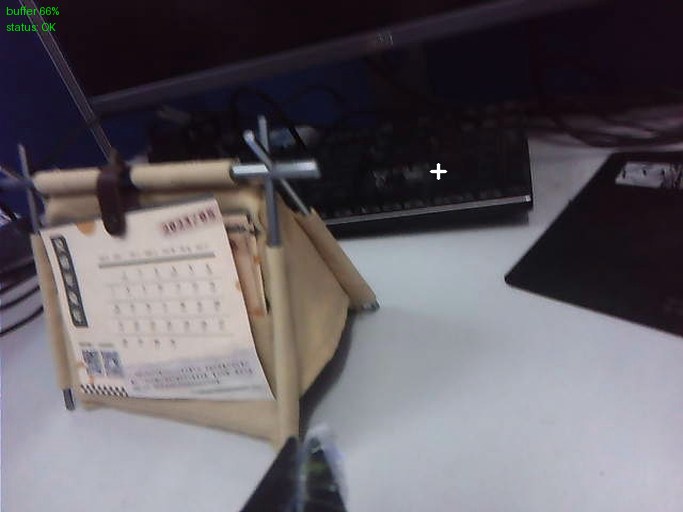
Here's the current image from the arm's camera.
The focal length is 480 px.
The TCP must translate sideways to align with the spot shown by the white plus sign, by 79 mm right.
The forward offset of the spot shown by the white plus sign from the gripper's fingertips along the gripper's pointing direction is 331 mm.
